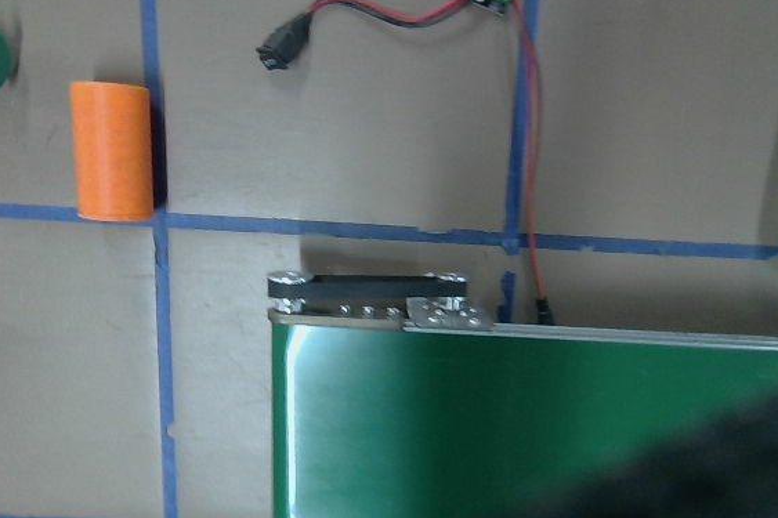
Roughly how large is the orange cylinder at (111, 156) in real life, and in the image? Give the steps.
True size ≈ 8.1 cm
Edge pixels: (109, 83), (114, 220)
Size in the image = √((114 − 109)² + (220 − 83)²) = 137 px
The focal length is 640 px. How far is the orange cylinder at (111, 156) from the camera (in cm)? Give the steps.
Depth = focal length × true size / size in the image = 640 × 8.1 / 137 = 37.8 cm
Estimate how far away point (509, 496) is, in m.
0.406
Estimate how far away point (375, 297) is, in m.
0.391
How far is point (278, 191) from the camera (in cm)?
43.4
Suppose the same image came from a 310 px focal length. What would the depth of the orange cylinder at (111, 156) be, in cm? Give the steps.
Depth = focal length × true size / size in the image = 310 × 8.1 / 137 = 18.3 cm
